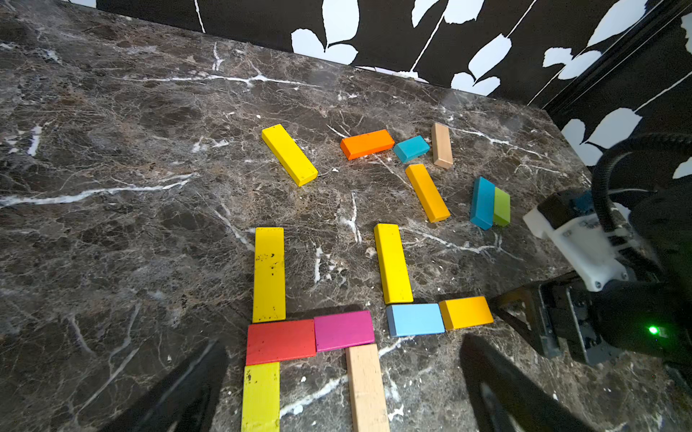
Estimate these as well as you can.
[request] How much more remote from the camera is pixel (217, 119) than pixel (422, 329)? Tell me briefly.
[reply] Around 7.1 centimetres deeper.
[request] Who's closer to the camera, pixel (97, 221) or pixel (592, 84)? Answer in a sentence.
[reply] Pixel (97, 221) is closer to the camera.
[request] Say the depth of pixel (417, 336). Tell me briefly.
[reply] About 27.2 centimetres.
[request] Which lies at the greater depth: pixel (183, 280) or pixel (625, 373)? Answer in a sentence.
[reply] The farther one is pixel (625, 373).
